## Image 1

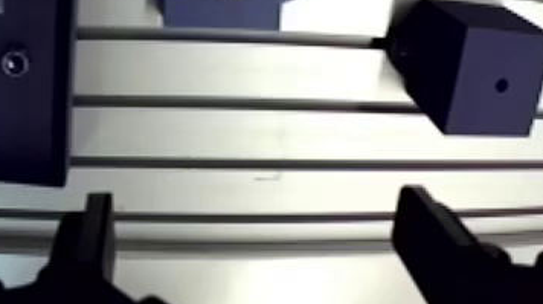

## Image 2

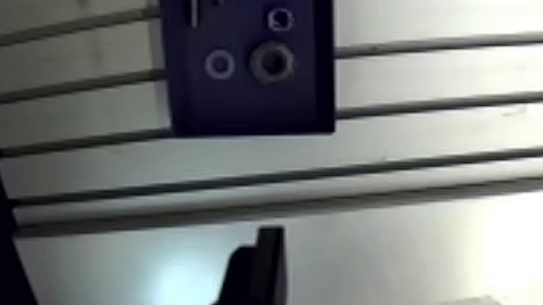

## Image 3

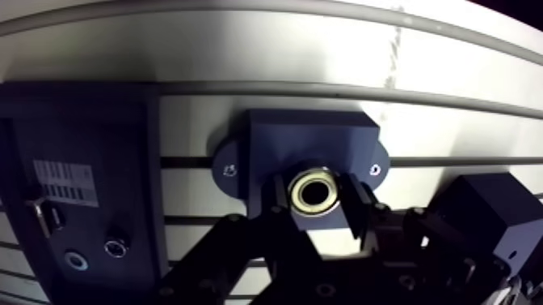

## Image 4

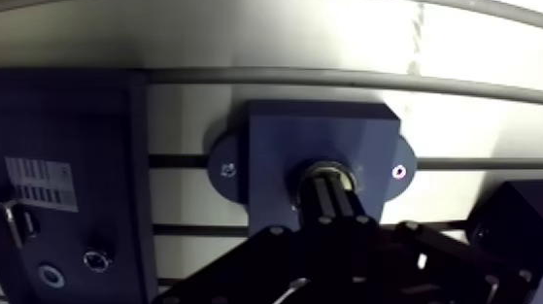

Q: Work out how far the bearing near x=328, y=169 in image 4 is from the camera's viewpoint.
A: 7.1 inches
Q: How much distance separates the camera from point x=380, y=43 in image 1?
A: 16.6 inches
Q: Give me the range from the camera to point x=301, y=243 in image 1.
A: 19.3 inches
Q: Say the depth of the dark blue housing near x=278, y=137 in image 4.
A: 7.0 inches
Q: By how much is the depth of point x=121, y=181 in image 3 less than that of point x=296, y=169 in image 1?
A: 10.2 inches
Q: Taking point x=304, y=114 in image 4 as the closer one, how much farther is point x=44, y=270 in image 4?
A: 2.2 inches
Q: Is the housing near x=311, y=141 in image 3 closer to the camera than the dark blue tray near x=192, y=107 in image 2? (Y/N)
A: Y
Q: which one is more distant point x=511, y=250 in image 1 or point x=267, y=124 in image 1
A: point x=511, y=250 in image 1
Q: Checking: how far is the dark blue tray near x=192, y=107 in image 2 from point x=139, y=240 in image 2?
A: 5.2 inches
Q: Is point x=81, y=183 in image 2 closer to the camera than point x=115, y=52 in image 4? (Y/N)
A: N
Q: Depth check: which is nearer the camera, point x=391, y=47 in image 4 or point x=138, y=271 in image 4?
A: point x=391, y=47 in image 4
